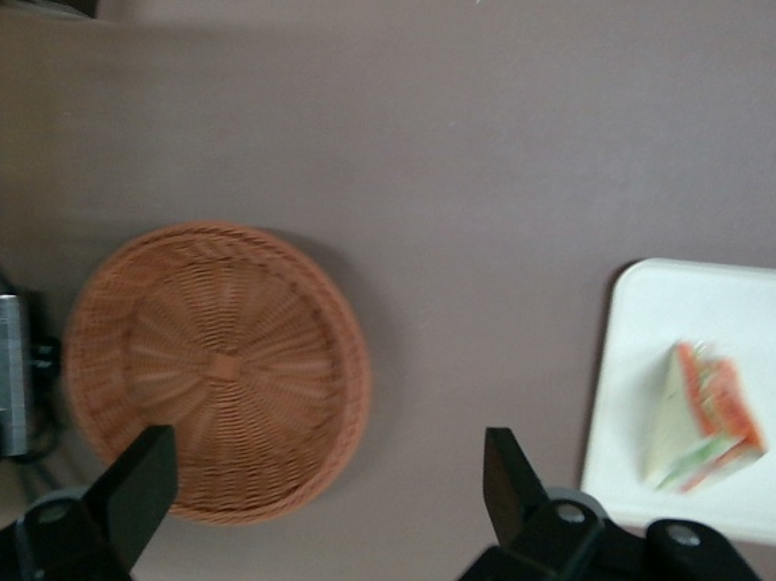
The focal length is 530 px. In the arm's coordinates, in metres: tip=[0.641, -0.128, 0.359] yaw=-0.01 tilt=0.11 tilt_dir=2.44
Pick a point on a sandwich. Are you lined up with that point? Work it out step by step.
Sandwich: at (706, 421)
Going straight down, the gripper lands at: (390, 283)
Error right in the image ≈ 0.261 m
Error up in the image ≈ -0.102 m
Image right, in the arm's axes = (cos(yaw), sin(yaw)) = (cos(-0.01), sin(-0.01)) = (1.000, -0.010)
Image up, in the arm's axes = (-sin(yaw), cos(yaw)) = (0.010, 1.000)
Move = error right * image right + error up * image up = 0.261 * (1.000, -0.010) + (-0.102) * (0.010, 1.000) = (0.260, -0.105) m
Target = tip + move = (0.641, -0.128) + (0.260, -0.105) = (0.901, -0.233) m
Distance to move = sqrt(0.260^2 + (-0.105)^2) = 0.280 m
Lined up (within 0.02 m)? 0.280 >= 0.02, so no
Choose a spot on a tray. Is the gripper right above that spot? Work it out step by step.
Tray: at (640, 380)
Going straight down, the gripper lands at: (390, 283)
Error right in the image ≈ 0.244 m
Error up in the image ≈ -0.097 m
Image right, in the arm's axes = (cos(yaw), sin(yaw)) = (cos(-0.01), sin(-0.01)) = (1.000, -0.010)
Image up, in the arm's axes = (-sin(yaw), cos(yaw)) = (0.010, 1.000)
Move = error right * image right + error up * image up = 0.244 * (1.000, -0.010) + (-0.097) * (0.010, 1.000) = (0.243, -0.099) m
Target = tip + move = (0.641, -0.128) + (0.243, -0.099) = (0.884, -0.227) m
Distance to move = sqrt(0.243^2 + (-0.099)^2) = 0.262 m
Lined up (within 0.02 m)? 0.262 >= 0.02, so no
